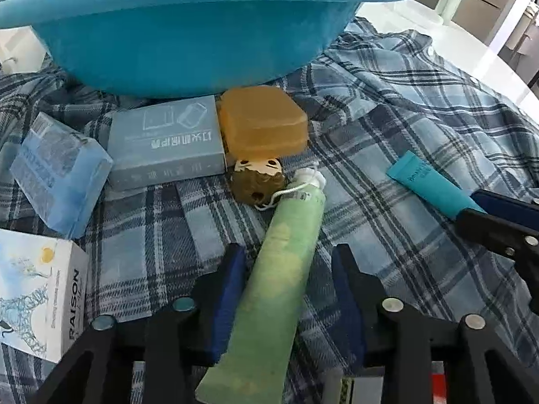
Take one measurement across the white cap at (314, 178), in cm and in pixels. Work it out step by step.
Actual span ≈ 1.7 cm
Endpoints: (295, 173), (326, 181)
Apparent span = √((326 - 295)² + (181 - 173)²) = 32 px
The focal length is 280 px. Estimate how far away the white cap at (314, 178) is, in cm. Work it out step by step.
Distance from the camera = focal length · actual span / apparent span = 280 · 1.7 / 32 = 14.9 cm
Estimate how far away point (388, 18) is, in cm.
35.3
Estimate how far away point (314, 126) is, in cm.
17.4
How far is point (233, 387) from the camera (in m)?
0.076
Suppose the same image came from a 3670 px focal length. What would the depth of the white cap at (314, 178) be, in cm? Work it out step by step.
Distance from the camera = focal length · actual span / apparent span = 3670 · 1.7 / 32 = 195.0 cm
